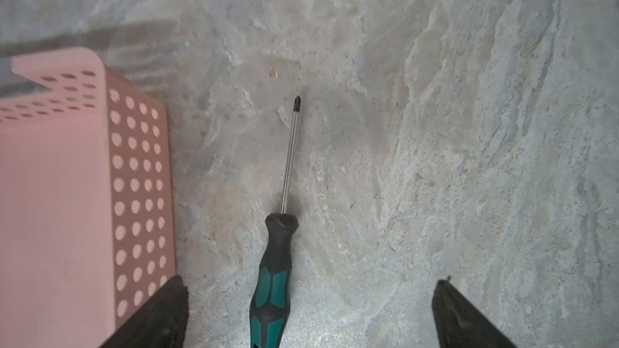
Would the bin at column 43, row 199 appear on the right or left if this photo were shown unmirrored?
Left
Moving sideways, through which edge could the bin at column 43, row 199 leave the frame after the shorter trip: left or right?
Left
